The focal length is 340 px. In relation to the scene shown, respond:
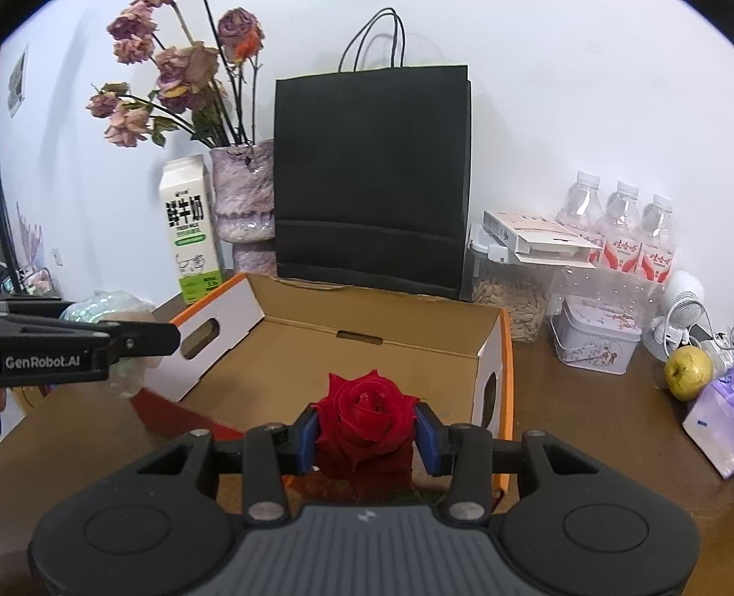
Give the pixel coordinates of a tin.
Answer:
[597, 339]

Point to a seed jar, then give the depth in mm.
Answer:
(509,294), 385 mm

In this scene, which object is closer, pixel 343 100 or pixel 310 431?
pixel 310 431

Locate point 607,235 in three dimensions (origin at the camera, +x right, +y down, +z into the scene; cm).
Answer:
(31.5, -12.4, 35.6)

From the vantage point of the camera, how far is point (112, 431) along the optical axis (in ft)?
0.892

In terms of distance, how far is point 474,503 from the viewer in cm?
5.8

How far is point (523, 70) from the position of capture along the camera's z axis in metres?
0.318

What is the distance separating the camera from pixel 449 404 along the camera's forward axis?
0.320 metres

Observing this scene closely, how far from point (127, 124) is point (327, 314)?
393 millimetres

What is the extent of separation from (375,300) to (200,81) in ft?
1.155

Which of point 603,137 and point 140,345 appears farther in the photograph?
point 603,137

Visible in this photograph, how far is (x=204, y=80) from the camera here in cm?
29.6

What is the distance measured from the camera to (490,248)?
35.1 cm

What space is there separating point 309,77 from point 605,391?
0.518 m

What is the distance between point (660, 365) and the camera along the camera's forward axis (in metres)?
0.354

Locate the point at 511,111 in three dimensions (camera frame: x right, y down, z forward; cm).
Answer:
(19.1, -29.2, 35.7)

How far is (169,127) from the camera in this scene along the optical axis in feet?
1.213

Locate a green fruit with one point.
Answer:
[688,372]

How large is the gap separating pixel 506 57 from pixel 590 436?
0.470m
